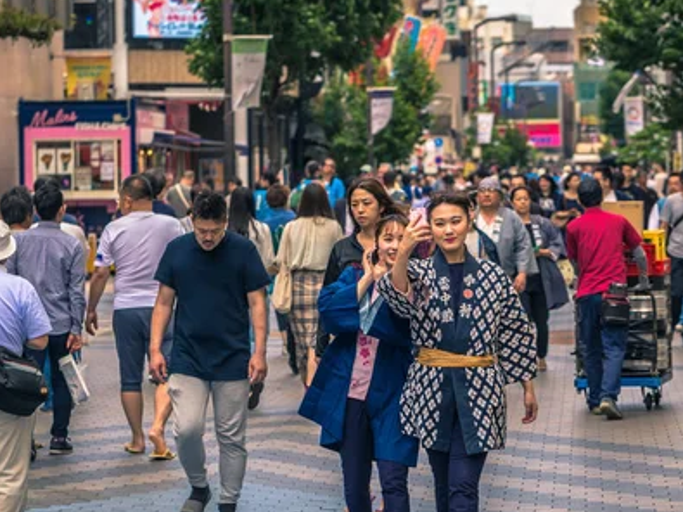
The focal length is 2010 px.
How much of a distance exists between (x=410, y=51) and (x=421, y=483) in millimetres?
58585

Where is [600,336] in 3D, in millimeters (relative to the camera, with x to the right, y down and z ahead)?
(1948, 605, 15141)

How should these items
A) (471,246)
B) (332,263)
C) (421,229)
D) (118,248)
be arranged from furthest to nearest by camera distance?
(471,246)
(118,248)
(332,263)
(421,229)

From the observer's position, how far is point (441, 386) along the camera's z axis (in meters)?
8.61

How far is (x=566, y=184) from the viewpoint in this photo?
26.7m

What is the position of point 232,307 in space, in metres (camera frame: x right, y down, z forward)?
(-0.56, 0.26, 10.37)

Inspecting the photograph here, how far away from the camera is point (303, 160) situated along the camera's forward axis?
5339 centimetres

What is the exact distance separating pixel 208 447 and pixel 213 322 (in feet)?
11.2

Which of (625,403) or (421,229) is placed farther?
(625,403)

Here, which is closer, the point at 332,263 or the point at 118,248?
the point at 332,263

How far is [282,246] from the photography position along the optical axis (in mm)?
14583

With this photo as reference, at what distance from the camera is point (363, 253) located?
31.8ft

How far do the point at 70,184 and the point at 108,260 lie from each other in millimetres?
20790

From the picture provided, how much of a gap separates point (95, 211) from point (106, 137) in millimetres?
1261

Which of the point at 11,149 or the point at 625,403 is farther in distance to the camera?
the point at 11,149

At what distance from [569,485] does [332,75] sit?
4714 centimetres

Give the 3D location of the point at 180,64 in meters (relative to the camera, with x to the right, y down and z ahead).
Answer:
(-5.16, -6.14, 64.42)

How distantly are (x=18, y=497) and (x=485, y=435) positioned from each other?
2.31m

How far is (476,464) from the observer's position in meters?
8.66

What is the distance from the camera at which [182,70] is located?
6473 centimetres

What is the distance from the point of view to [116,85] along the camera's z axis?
5692 centimetres

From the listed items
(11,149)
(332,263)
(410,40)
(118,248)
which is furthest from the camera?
(410,40)

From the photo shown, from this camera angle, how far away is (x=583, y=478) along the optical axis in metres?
12.0
